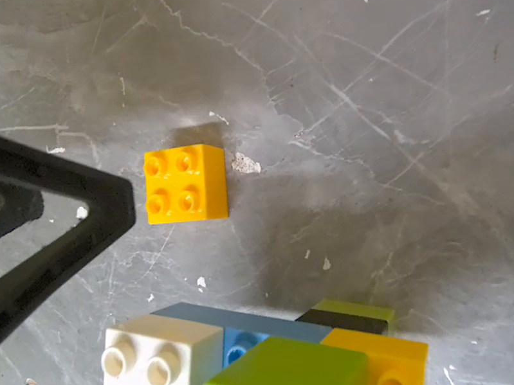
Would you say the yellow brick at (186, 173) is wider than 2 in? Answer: no
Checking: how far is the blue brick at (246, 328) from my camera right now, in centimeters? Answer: 13.1 cm
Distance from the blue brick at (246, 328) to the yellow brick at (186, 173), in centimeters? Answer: 7.3 cm
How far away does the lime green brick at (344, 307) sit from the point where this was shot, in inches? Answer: 6.6 in
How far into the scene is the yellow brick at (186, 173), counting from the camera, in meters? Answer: 0.179 m
